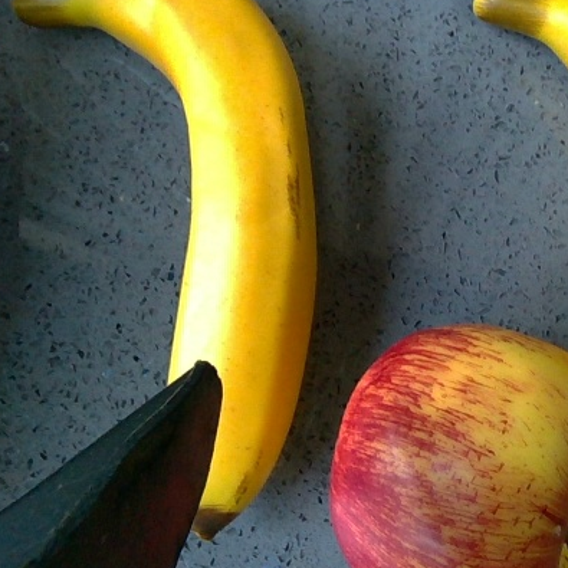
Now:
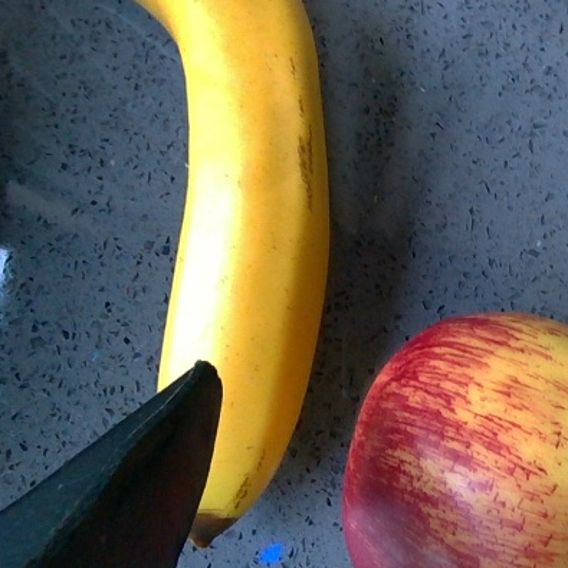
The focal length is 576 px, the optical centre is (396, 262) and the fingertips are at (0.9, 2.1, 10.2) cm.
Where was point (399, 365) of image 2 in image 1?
[376, 371]
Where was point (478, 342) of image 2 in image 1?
[441, 349]
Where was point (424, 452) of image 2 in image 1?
[395, 442]
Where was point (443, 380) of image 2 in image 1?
[412, 381]
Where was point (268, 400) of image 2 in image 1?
[264, 406]
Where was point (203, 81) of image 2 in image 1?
[203, 128]
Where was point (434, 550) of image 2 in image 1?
[405, 522]
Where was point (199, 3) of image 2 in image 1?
[199, 61]
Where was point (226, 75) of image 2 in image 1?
[224, 123]
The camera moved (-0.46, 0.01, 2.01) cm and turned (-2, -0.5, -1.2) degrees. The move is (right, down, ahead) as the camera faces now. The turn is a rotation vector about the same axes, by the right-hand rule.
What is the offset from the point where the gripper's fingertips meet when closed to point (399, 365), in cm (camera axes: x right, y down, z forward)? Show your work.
Match in image 1: (376, 371)
Lens distortion: small
Corrected for the turn = (376, 371) rotated by (2, 0.5, 1.2) degrees = (379, 350)
Parallax in x = 379 − 399 = -20 px
Pixels from centre = 379 − 396 = -17 px
Depth = (focal length × move right − pixels from centre × move ahead) / parallax = (576 × (-0.46) − (-17) × 2.01) / (-20) = (-264.96 − (-34.17)) / (-20) = -230.79 / (-20) = 11.5 cm
Right of the camera = (x − centre x) × depth / focal length = (399 − 396) × 11.5 / 576 = 0.1 cm
Down from the camera = (y − centre y) × depth / focal length = (365 − 262) × 11.5 / 576 = 2.1 cm
From the fingertips = (right, down, depth) − fingertips = (0.1, 2.1, 11.5) − (0.9, 2.1, 10.2) = (-0.8, 0.0, 1.3) cm
Would closing now pinch that exact spot? maybe
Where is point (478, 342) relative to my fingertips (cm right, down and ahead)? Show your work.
Match in image 1: (441, 349)
Lens distortion: small
Corrected for the turn = (441, 349) rotated by (2, 0.5, 1.2) degrees = (444, 330)
Parallax in x = 444 − 478 = -34 px
Pixels from centre = 444 − 396 = 48 px
Depth = (focal length × move right − pixels from centre × move ahead) / parallax = (576 × (-0.46) − 48 × 2.01) / (-34) = (-264.96 − 96.48) / (-34) = -361.44 / (-34) = 10.6 cm
Right of the camera = (x − centre x) × depth / focal length = (478 − 396) × 10.6 / 576 = 1.5 cm
Down from the camera = (y − centre y) × depth / focal length = (342 − 262) × 10.6 / 576 = 1.5 cm
From the fingertips = (right, down, depth) − fingertips = (1.5, 1.5, 10.6) − (0.9, 2.1, 10.2) = (0.6, -0.6, 0.4) cm
Would closing now pinch that exact spot? maybe
